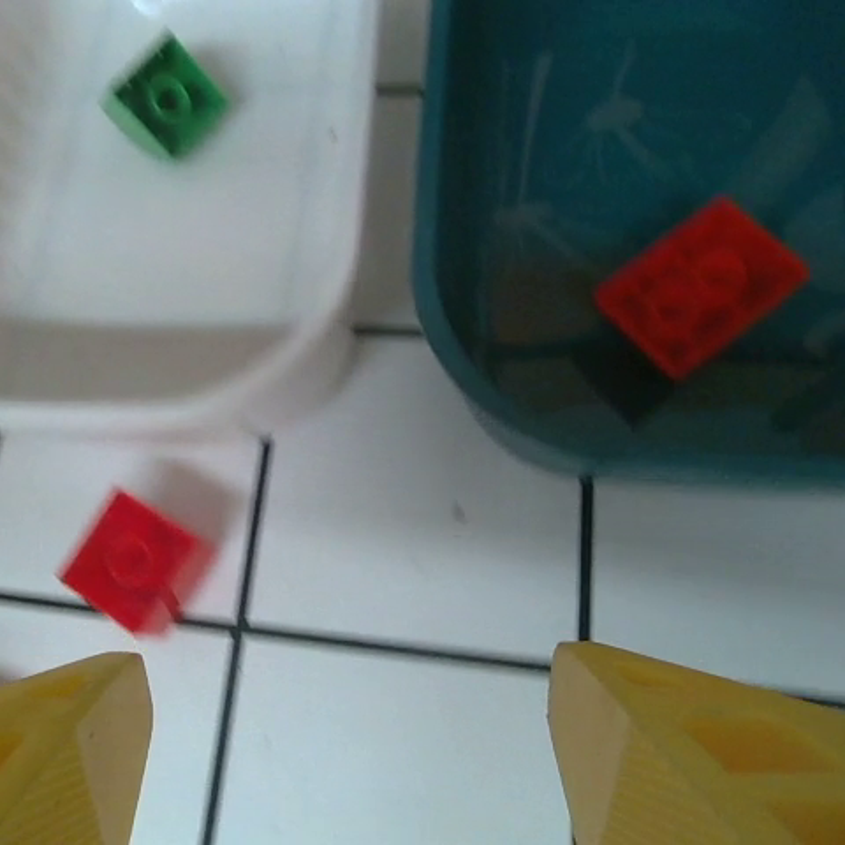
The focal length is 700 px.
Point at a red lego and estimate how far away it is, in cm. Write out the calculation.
Pixel: (692, 294)
Endpoints: (633, 340), (768, 233)
Apparent size = sqrt((768 - 633)^2 + (340 - 233)^2) = 172 px
Actual size: about 4.9 cm
Distance from the camera = focal length * actual size / apparent size = 700 * 4.9 / 172 = 19.9 cm
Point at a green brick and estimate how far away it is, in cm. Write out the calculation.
Pixel: (164, 104)
Endpoints: (129, 137), (203, 72)
Apparent size = sqrt((203 - 129)^2 + (137 - 72)^2) = 98 px
Actual size: about 3.6 cm
Distance from the camera = focal length * actual size / apparent size = 700 * 3.6 / 98 = 25.7 cm
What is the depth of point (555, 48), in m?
0.248
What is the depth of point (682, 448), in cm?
20.1
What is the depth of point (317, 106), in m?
0.261
